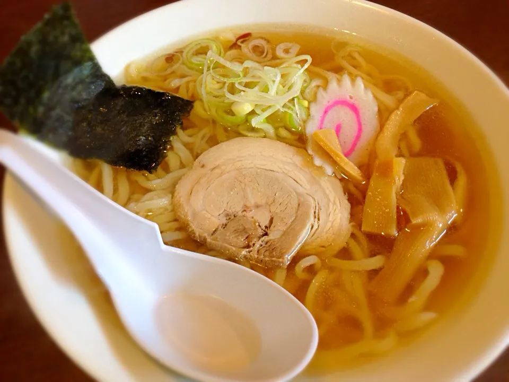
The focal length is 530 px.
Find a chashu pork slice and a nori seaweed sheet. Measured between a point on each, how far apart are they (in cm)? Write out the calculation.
Chashu pork slice: pixel (262, 202), depth ≈ 23.2 cm
Nori seaweed sheet: pixel (127, 126), depth ≈ 23.6 cm
Gap across the image ≈ 6.9 cm
Depth gap = 23.6 − 23.2 = 0.4 cm
Straight-line distance = √(gap across the image² + depth gap²) = √(6.9² + 0.4²) = 6.9 cm
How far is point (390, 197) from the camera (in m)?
0.228
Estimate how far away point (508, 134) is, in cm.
23.1
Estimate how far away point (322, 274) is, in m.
0.224
